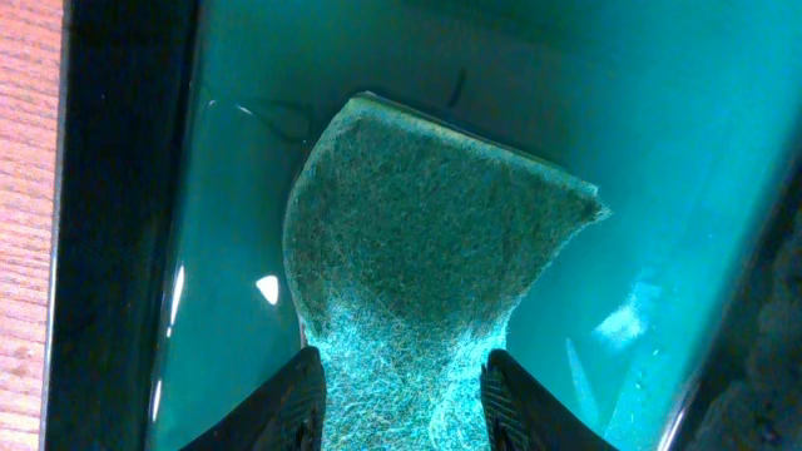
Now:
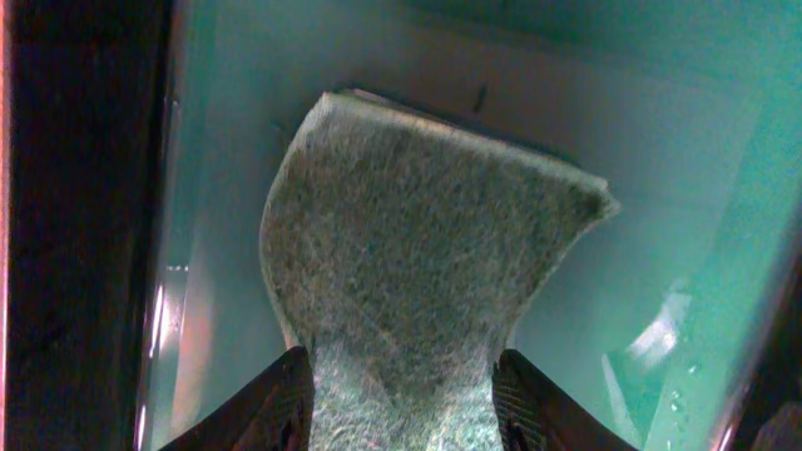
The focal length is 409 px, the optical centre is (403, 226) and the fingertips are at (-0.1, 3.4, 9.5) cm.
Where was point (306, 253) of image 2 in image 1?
[328, 246]
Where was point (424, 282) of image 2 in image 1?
[436, 274]
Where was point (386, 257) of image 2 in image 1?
[403, 251]
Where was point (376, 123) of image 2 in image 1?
[401, 130]
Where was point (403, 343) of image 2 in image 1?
[415, 328]
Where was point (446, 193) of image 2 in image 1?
[461, 195]
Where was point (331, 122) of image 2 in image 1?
[360, 127]
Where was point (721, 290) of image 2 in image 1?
[685, 282]
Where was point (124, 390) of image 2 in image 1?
[143, 365]
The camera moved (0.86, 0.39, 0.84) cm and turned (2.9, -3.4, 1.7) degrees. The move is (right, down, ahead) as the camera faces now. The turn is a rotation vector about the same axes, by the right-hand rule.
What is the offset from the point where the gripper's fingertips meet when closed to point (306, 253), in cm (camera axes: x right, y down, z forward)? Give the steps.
In image 1: (328, 246)
Lens distortion: small
Without the rotation = (328, 246) rotated by (-2.9, 3.4, -1.7) degrees = (354, 268)
Parallax in x = 354 − 306 = 48 px
Pixels from centre = 354 − 403 = -49 px
Depth = (focal length × move right − pixels from centre × move ahead) / parallax = (409 × 0.86 − (-49) × 0.84) / 48 = (351.74 − (-41.16)) / 48 = 392.9 / 48 = 8.2 cm
Right of the camera = (x − centre x) × depth / focal length = (306 − 403) × 8.2 / 409 = -1.9 cm
Down from the camera = (y − centre y) × depth / focal length = (253 − 226) × 8.2 / 409 = 0.5 cm
From the fingertips = (right, down, depth) − fingertips = (-1.9, 0.5, 8.2) − (-0.1, 3.4, 9.5) = (-1.8, -2.9, -1.3) cm
Between the fingers? no
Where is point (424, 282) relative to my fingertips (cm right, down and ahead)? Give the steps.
In image 1: (436, 274)
Lens distortion: small
Without the rotation = (436, 274) rotated by (-2.9, 3.4, -1.7) degrees = (463, 294)
Parallax in x = 463 − 424 = 39 px
Pixels from centre = 463 − 403 = 60 px
Depth = (focal length × move right − pixels from centre × move ahead) / parallax = (409 × 0.86 − 60 × 0.84) / 39 = (351.74 − 50.4) / 39 = 301.34 / 39 = 7.7 cm
Right of the camera = (x − centre x) × depth / focal length = (424 − 403) × 7.7 / 409 = 0.4 cm
Down from the camera = (y − centre y) × depth / focal length = (282 − 226) × 7.7 / 409 = 1.1 cm
From the fingertips = (right, down, depth) − fingertips = (0.4, 1.1, 7.7) − (-0.1, 3.4, 9.5) = (0.5, -2.3, -1.8) cm
Between the fingers? no
